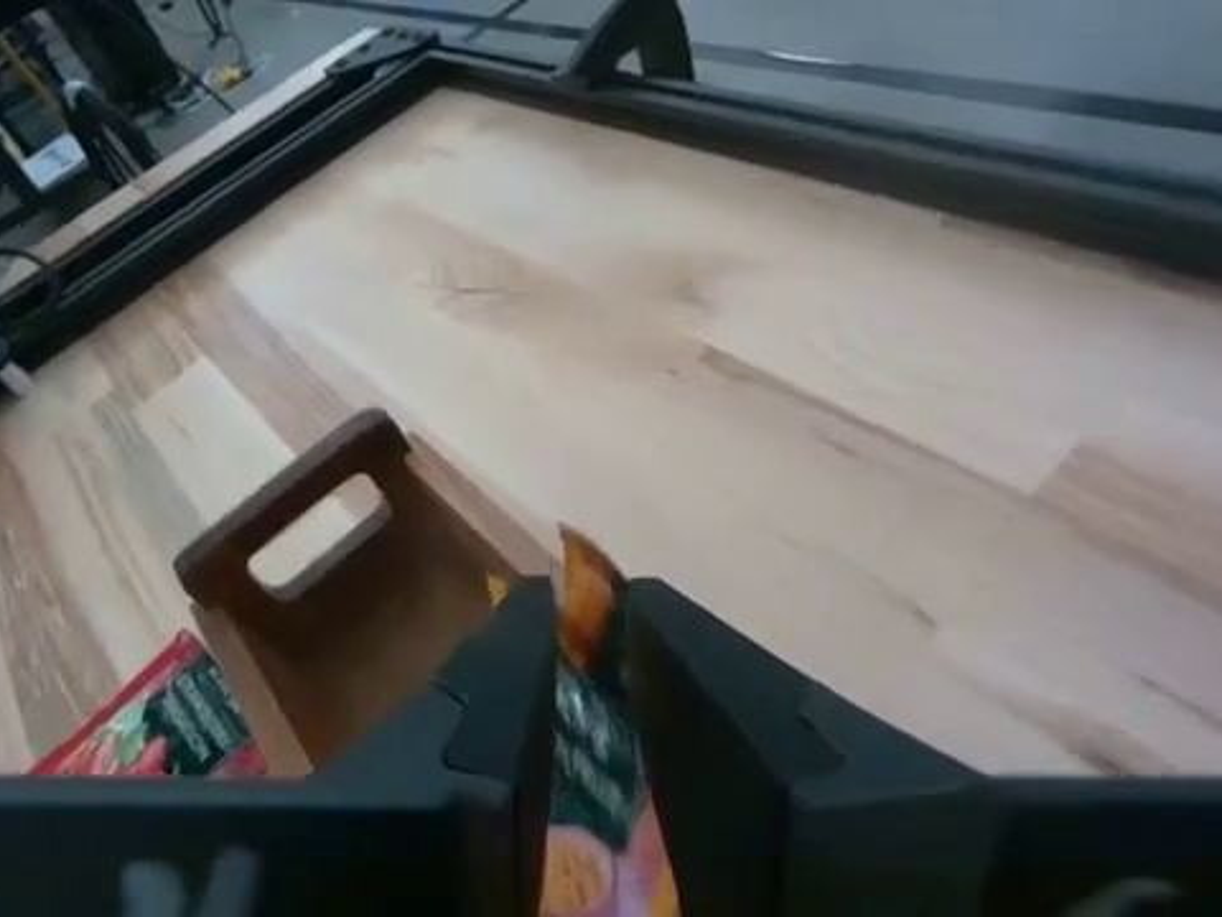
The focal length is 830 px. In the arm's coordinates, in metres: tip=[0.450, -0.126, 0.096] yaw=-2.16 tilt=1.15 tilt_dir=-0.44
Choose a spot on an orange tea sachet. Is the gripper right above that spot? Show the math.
Orange tea sachet: pixel (584, 668)
Spot straight below the gripper: (711, 870)
Gap right in the image ≈ -0.011 m
Gap up in the image ≈ 0.015 m
Image right, in the arm's axes = (cos(yaw), sin(yaw)) = (cos(-2.16), sin(-2.16)) = (-0.556, -0.831)
Image up, in the arm's axes = (-sin(yaw), cos(yaw)) = (0.831, -0.556)
Move = gap right * image right + gap up * image up = -0.011 * (-0.556, -0.831) + 0.015 * (0.831, -0.556) = (0.019, 0.001) m
New position = tip + move = (0.450, -0.126) + (0.019, 0.001) = (0.469, -0.125) m
Distance to move = sqrt(0.019^2 + 0.001^2) = 0.019 m
Lined up (within 0.02 m)? 0.019 < 0.02, so yes
